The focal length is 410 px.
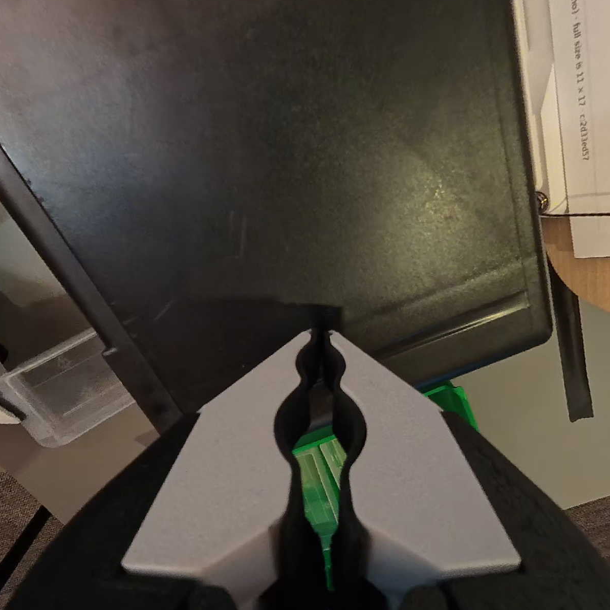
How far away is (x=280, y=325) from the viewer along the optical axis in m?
0.152

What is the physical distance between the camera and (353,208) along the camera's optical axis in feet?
0.462

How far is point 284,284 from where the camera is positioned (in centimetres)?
14.8

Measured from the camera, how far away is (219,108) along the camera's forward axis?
0.434 feet

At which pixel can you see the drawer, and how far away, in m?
(62, 391), 0.270 m

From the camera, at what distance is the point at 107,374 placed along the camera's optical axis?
0.932ft

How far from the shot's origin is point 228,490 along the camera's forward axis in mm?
72

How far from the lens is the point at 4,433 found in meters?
0.416

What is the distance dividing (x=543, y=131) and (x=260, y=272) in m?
0.161

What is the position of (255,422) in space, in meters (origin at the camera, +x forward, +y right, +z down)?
(0.090, -0.011, 0.027)

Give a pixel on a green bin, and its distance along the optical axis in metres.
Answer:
[317, 482], 0.432 metres

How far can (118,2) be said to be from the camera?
0.411 ft

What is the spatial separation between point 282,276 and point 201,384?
5.3 centimetres

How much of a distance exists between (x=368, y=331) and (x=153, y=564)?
0.360 ft

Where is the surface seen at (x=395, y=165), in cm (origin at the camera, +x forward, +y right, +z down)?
(13.7, 2.9, -4.1)
